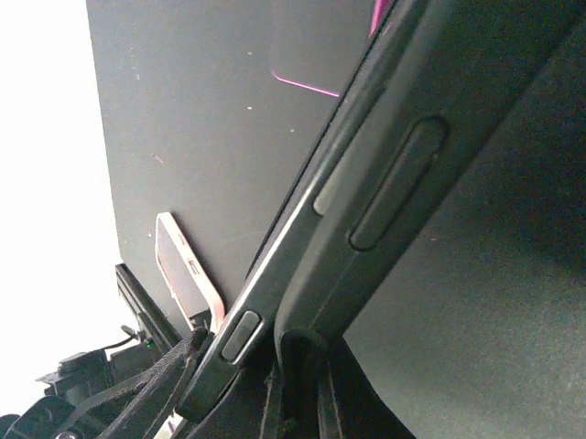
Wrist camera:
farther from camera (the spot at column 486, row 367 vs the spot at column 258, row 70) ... the spot at column 258, row 70
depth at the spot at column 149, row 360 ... 50 cm
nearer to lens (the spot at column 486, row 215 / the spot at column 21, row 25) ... the spot at column 486, row 215
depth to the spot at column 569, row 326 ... 10 cm
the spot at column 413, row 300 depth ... 15 cm
